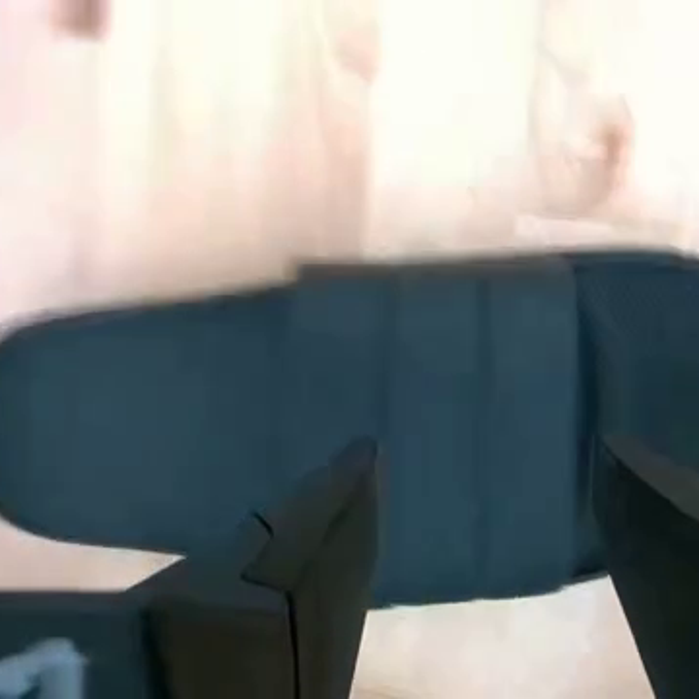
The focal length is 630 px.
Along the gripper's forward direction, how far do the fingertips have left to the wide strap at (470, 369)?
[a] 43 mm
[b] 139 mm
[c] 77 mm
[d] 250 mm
[a]
